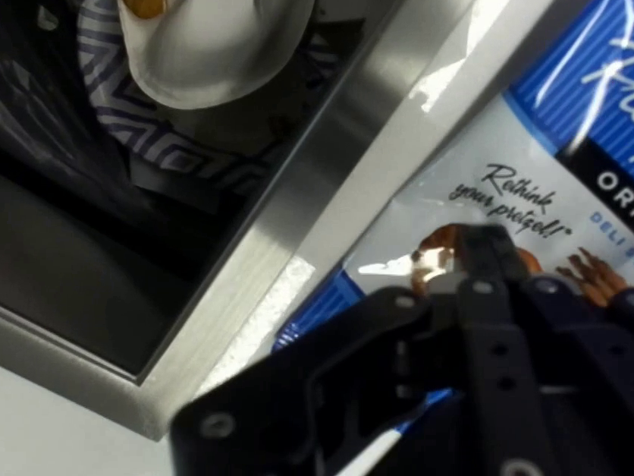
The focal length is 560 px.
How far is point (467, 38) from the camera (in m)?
0.165
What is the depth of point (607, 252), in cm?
16.3
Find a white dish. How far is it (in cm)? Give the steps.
Location: (211, 49)
Edge pixels: (120, 19), (309, 19)
Span in the image = 309 − 120 = 189 px
Real span ≈ 10.4 cm
Distance = focal length × real span ÷ span in the image = 560 × 10.4 ÷ 189 = 30.8 cm
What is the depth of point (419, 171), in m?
0.175
